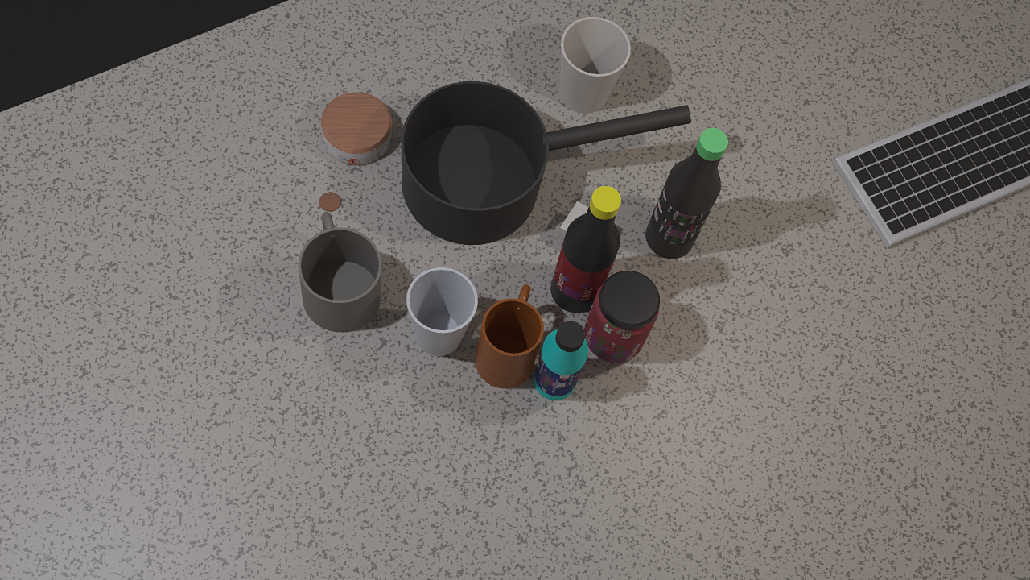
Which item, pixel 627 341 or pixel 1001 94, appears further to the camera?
pixel 1001 94

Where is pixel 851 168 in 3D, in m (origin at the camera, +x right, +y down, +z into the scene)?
(0.418, -0.150, 1.650)

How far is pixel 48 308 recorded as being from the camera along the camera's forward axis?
1495mm

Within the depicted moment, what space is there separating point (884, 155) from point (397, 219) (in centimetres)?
61.2

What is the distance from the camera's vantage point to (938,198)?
64.73 inches

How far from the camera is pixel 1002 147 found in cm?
168.2

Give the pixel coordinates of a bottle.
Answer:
(561, 361)

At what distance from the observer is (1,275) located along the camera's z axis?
150.5 centimetres

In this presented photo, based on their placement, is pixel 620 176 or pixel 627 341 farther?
pixel 620 176

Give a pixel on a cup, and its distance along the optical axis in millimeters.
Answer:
(441, 309), 1525 millimeters

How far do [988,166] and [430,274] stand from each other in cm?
73.4

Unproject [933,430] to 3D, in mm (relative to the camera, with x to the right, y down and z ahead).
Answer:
(484, 162, 1537)

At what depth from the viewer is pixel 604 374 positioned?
1.53m

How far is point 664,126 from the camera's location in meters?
1.54

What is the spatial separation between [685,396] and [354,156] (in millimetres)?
481

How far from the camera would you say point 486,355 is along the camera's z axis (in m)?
1.45

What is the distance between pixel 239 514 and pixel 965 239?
93.0 cm

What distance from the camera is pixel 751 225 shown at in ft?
5.32
